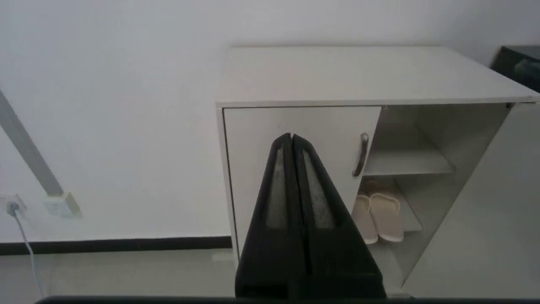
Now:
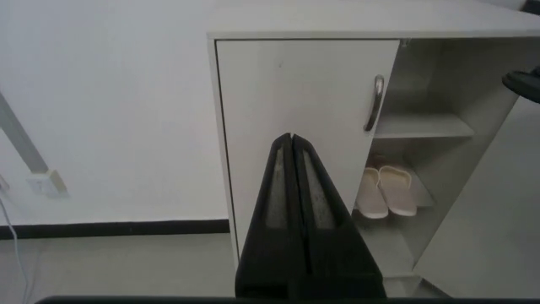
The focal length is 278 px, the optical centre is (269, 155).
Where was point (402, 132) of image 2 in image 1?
[389, 168]
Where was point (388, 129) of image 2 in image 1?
[376, 166]
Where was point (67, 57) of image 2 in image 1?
[85, 96]
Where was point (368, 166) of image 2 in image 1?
[360, 194]
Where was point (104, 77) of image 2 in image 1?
[118, 112]
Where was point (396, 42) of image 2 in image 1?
[379, 107]
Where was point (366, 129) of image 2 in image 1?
[354, 175]
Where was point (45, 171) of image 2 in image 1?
[61, 194]
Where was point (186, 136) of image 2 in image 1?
[192, 163]
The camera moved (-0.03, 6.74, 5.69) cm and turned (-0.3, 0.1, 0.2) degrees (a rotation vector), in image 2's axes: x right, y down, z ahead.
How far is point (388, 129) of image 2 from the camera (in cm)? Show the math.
Match in image 1: (376, 166)
Lens distortion: small
With the camera's turn undone = (376, 166) rotated by (0.3, -0.1, -0.2) degrees = (375, 164)
Shift in y = 164 - 129 = 35 px
Pixels from centre = 164 - 155 = 9 px
Depth = (focal length · move down - pixels from centre · move ahead) / shift = (278 · 6.74 - 9 · 5.69) / 35 = (1873.72 - 51.21) / 35 = 1822.51 / 35 = 52.1 cm
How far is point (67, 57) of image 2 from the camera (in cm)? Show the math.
Match in image 1: (85, 96)
Lens distortion: small
With the camera's turn undone = (85, 96) rotated by (0.3, -0.1, -0.2) degrees = (84, 95)
Shift in y = 95 - 57 = 38 px
Pixels from centre = 95 - 155 = -60 px
Depth = (focal length · move down - pixels from centre · move ahead) / shift = (278 · 6.74 - (-60) · 5.69) / 38 = (1873.72 - (-341.4)) / 38 = 2215.12 / 38 = 58.3 cm
